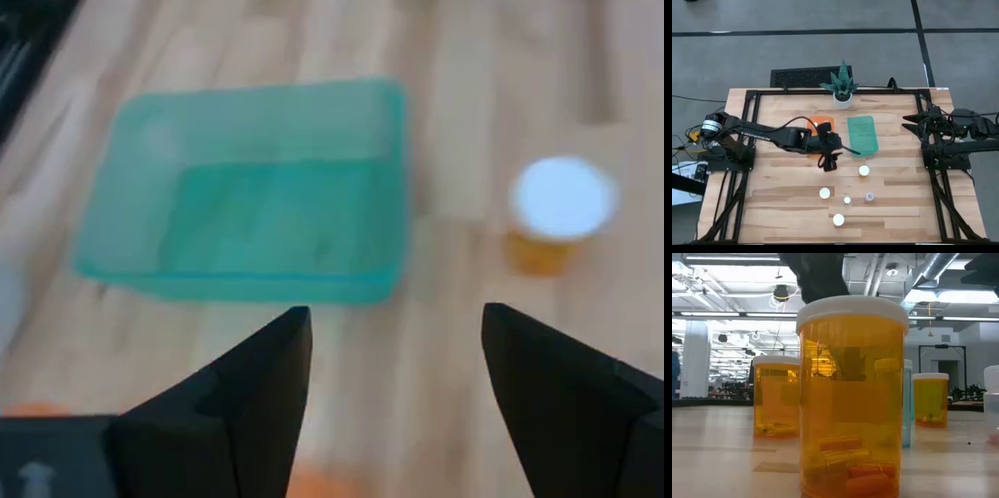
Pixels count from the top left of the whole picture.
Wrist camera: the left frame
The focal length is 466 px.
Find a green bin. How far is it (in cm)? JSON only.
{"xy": [247, 197], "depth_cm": 33.6}
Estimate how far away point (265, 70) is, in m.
0.385
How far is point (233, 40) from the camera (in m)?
0.405
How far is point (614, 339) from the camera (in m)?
0.259
